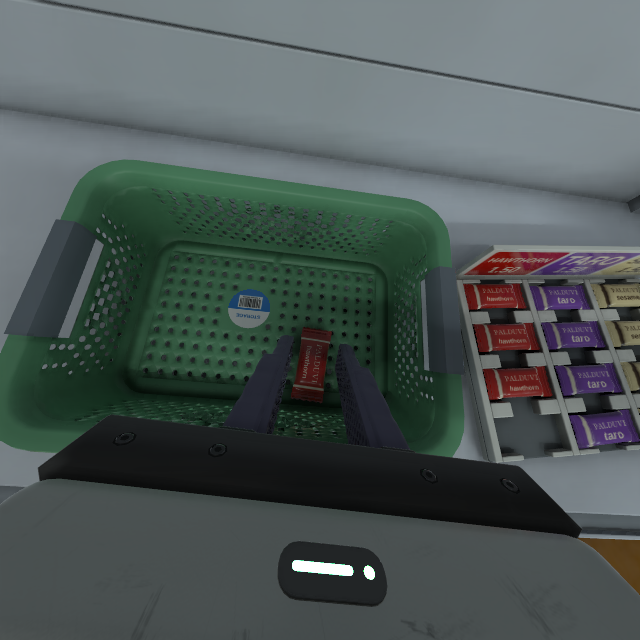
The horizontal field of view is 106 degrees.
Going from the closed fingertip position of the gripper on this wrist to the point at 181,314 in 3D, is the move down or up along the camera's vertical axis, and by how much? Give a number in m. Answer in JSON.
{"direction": "up", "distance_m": 0.033}

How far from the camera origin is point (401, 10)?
18.0 centimetres

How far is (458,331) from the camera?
17.9cm

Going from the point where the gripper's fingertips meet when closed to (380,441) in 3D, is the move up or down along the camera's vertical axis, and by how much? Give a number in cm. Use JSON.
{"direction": "down", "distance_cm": 1.9}

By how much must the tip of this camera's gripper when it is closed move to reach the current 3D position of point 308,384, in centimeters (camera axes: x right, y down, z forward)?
(-0.6, 2.8, 0.3)

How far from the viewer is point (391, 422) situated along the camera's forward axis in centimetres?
10.6

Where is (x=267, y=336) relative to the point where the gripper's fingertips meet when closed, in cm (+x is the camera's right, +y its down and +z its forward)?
(-4.6, -1.2, 2.2)

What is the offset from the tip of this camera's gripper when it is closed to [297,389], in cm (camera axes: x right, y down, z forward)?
(-1.5, 3.3, 0.5)

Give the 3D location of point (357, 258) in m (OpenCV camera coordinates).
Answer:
(0.041, -0.066, 0.259)

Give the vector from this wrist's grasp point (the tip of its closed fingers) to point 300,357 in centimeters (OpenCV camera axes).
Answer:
(-1.3, 0.6, 0.9)

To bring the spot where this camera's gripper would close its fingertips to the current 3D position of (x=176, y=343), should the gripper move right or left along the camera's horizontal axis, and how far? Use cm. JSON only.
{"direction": "left", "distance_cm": 12.6}

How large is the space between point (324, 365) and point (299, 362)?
23mm

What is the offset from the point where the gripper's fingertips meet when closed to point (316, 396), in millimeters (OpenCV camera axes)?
(1, 40, 5)

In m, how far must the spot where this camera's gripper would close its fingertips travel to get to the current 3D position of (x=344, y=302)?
0.067

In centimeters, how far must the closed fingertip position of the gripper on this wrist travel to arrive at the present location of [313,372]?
1.9

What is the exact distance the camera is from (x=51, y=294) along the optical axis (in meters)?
0.161

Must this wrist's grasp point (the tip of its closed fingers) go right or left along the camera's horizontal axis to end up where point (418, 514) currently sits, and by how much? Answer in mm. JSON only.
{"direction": "right", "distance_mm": 28}

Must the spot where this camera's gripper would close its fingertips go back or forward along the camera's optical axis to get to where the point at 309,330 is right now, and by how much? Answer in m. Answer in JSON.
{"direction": "forward", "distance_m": 0.020}

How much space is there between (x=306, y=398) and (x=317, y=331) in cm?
6.1

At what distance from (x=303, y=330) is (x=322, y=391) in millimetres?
58
